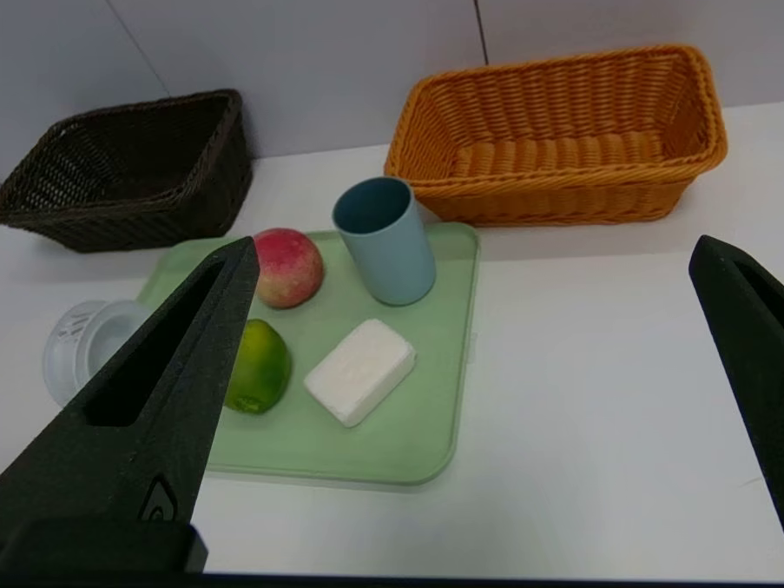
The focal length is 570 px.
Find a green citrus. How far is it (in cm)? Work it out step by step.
Pixel: (266, 370)
Edges: (249, 413), (274, 329)
Span in the image = √((274 − 249)² + (413 − 329)²) = 88 px
Actual span ≈ 7.2 cm
Distance from the camera = focal length × actual span ÷ span in the image = 570 × 7.2 ÷ 88 = 46.6 cm
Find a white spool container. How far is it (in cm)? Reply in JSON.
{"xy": [75, 350], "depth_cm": 45.5}
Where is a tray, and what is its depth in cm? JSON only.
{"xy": [401, 448], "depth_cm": 43.4}
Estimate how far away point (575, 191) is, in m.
0.485
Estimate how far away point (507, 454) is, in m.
0.411
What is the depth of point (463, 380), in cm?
45.4
